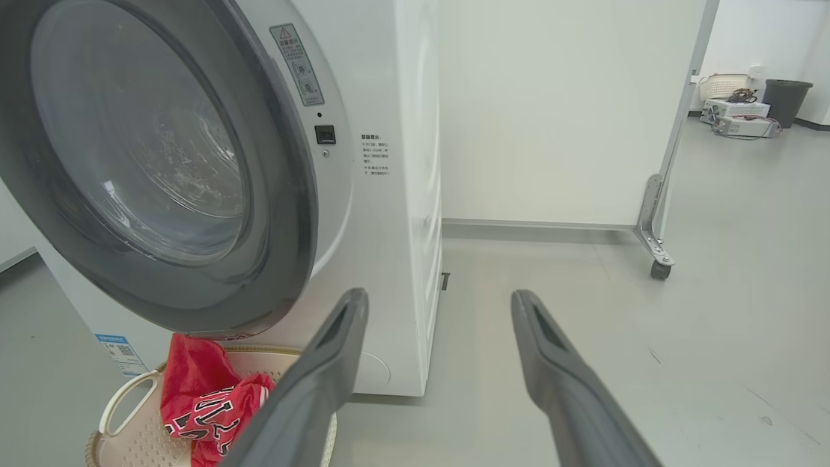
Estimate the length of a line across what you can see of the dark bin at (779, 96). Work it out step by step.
Physical size ≈ 23.9 cm
Edge pixels: (765, 89), (799, 107)
Size in pixels = √((799 − 765)² + (107 − 89)²) = 38 px
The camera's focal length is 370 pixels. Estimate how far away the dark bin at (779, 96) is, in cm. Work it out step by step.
Distance from the camera = focal length × physical size / size in pixels = 370 × 23.9 / 38 = 232.7 cm
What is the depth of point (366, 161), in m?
0.407
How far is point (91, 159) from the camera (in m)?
0.469
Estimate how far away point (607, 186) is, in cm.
99.9
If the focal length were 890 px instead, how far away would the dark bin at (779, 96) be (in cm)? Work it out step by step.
Distance from the camera = focal length × physical size / size in pixels = 890 × 23.9 / 38 = 559.8 cm
